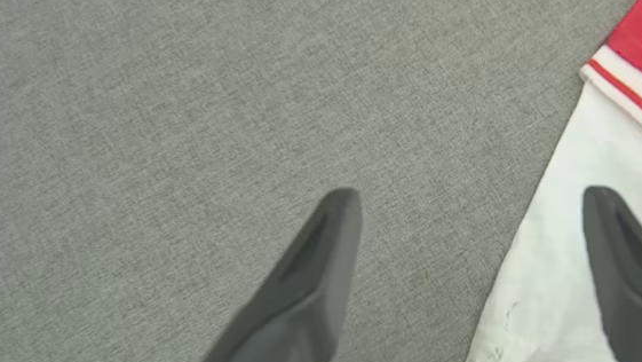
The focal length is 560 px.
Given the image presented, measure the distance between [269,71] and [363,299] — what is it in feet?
0.334

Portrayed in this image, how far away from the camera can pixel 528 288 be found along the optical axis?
0.198 m

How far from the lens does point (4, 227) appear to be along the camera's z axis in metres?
0.251

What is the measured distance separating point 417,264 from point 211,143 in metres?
0.096

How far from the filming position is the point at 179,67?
25.2 centimetres

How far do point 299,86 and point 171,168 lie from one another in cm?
6.1

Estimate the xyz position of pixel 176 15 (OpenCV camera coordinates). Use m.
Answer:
(-0.061, -0.072, 0.260)

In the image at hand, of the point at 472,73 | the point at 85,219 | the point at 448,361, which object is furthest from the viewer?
the point at 85,219

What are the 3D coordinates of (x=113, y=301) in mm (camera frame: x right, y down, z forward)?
(-77, 46, 233)

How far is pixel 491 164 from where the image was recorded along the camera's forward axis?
0.212 meters

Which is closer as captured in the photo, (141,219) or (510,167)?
(510,167)

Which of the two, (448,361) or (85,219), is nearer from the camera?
(448,361)

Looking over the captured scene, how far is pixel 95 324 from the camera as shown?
0.233 m

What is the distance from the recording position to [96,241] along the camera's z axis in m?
0.241

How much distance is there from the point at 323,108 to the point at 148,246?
0.283 feet

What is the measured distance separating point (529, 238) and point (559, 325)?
0.034 m

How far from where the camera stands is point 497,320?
197mm

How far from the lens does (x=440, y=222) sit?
212 millimetres

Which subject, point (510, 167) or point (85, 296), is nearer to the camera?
point (510, 167)

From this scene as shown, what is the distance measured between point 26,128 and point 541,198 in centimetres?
21.4

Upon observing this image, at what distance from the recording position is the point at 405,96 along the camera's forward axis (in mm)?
226

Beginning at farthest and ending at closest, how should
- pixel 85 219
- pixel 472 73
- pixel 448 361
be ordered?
pixel 85 219 → pixel 472 73 → pixel 448 361

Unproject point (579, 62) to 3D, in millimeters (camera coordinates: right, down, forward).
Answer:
(106, -49, 214)
